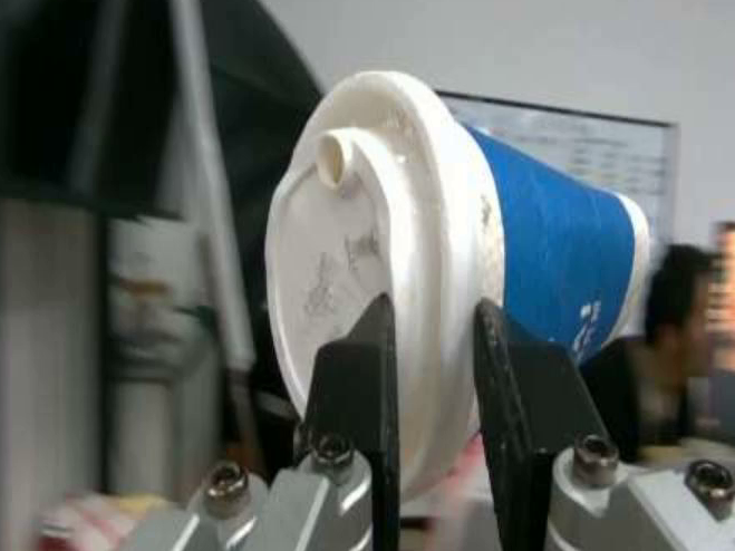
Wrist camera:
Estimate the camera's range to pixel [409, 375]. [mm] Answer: roughly 126 millimeters
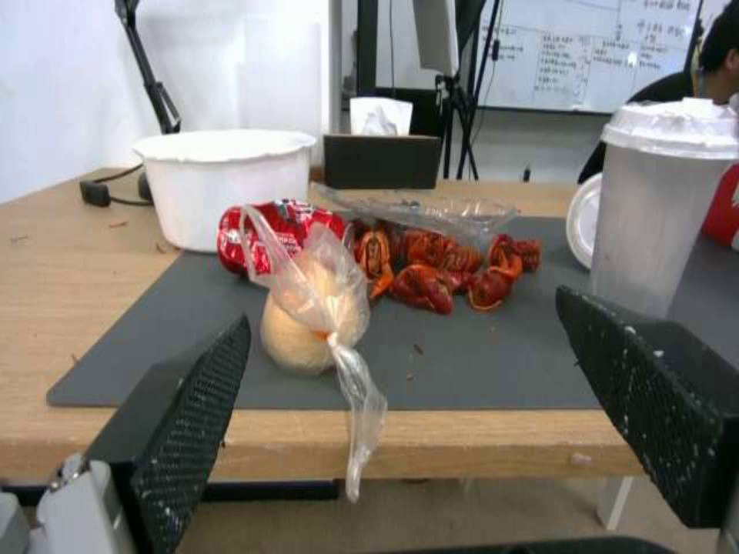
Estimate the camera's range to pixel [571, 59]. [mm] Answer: roughly 2418 millimeters
